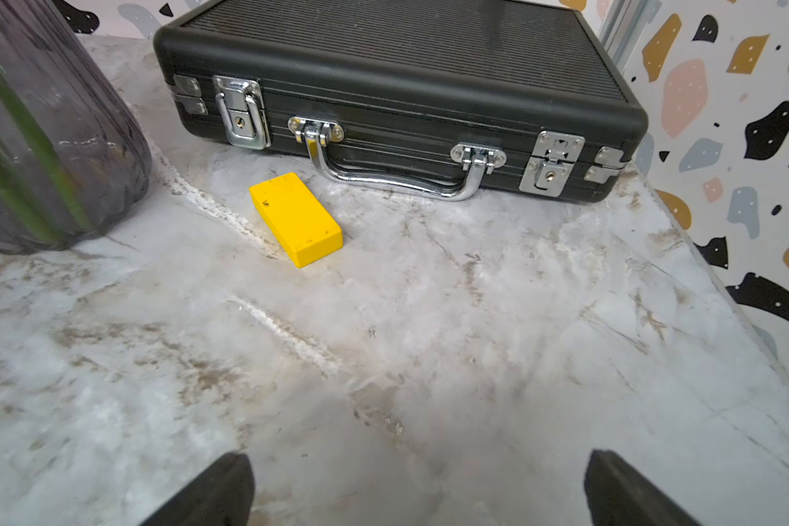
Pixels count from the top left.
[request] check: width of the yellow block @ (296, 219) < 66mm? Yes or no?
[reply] Yes
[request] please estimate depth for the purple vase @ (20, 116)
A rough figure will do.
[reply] 145mm
